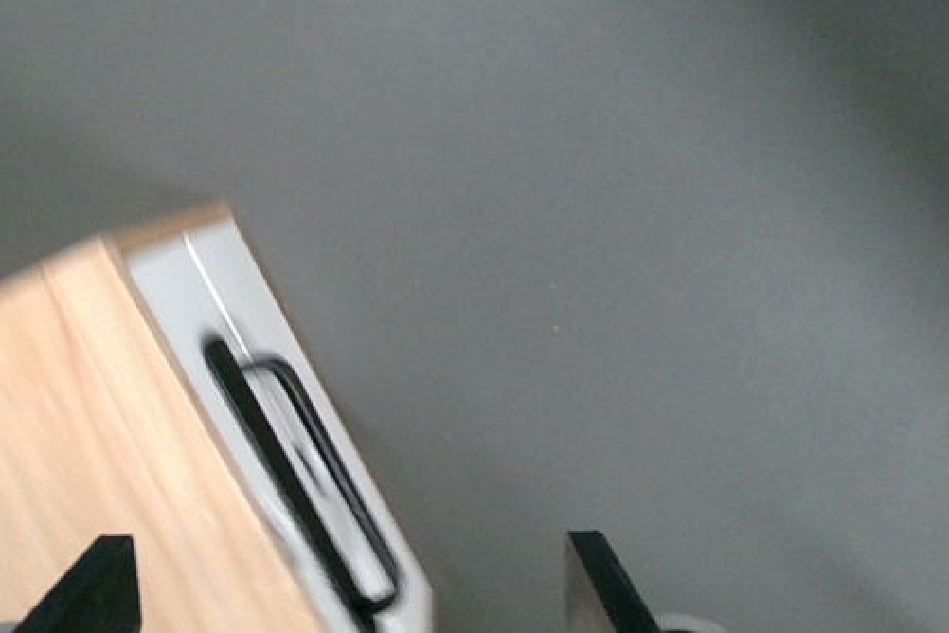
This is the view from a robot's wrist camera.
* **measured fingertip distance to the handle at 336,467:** 0.271 m.
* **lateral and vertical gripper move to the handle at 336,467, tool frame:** Left 0.028 m / down 0.057 m.
